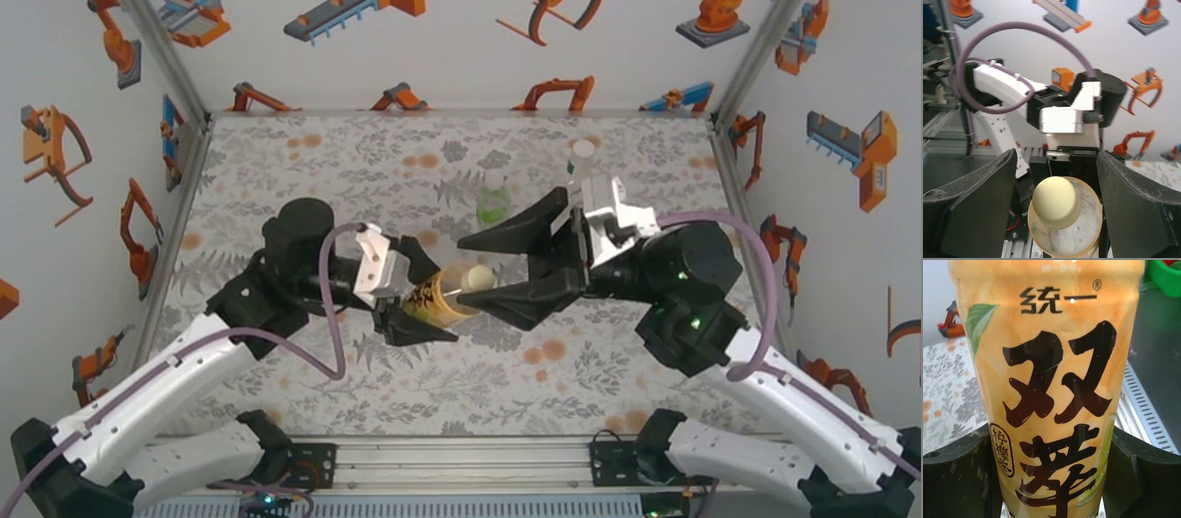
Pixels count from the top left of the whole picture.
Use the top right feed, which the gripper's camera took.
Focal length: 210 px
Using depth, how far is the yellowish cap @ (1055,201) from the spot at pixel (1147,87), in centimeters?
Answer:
Approximately 73.6 cm.
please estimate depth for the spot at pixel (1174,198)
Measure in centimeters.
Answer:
6.7 cm or so.
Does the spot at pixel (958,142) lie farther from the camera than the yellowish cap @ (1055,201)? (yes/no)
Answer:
yes
